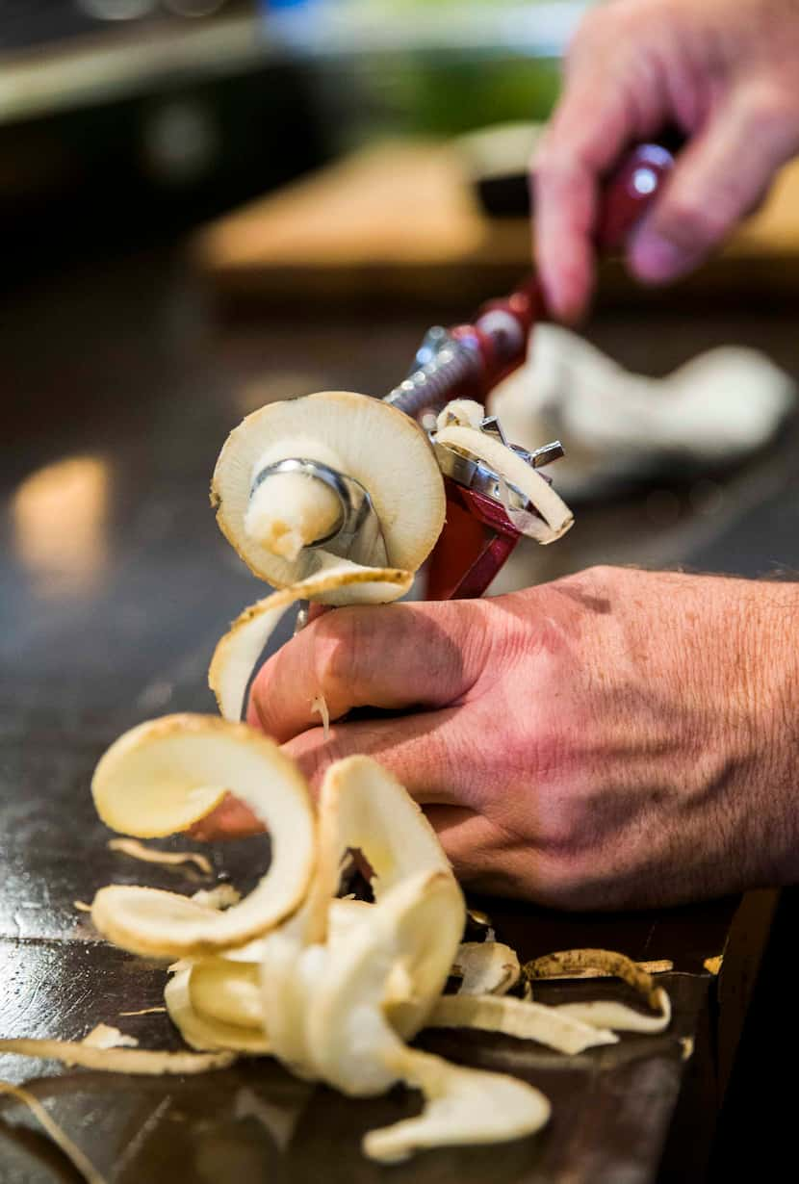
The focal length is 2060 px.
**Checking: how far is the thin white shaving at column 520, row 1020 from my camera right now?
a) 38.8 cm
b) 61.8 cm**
b

